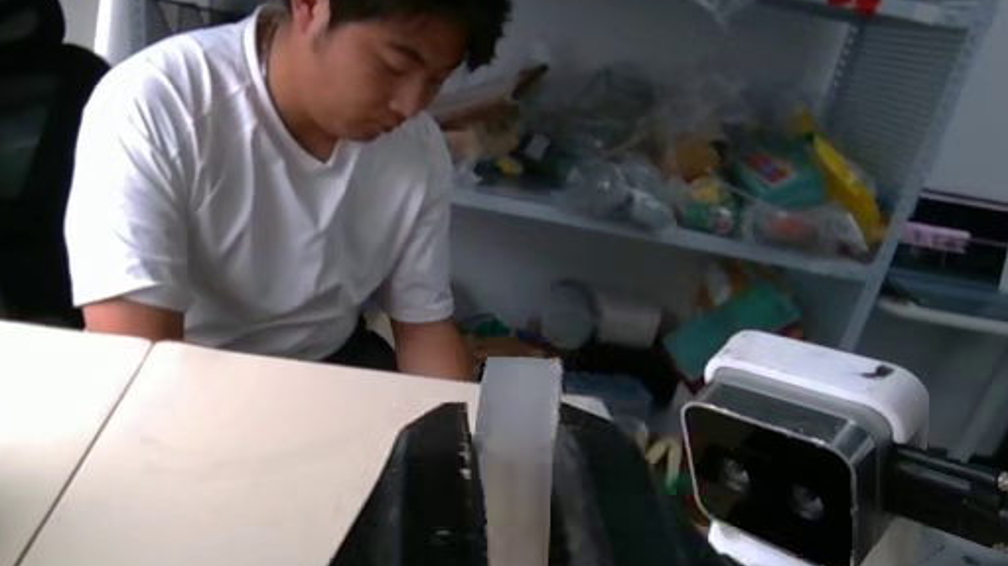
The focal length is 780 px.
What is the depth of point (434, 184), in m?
1.00
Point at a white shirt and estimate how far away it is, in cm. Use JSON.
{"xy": [288, 192], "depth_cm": 87.0}
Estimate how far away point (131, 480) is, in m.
0.47
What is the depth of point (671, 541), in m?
0.07
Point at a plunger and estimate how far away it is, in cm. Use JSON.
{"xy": [517, 490], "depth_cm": 8.6}
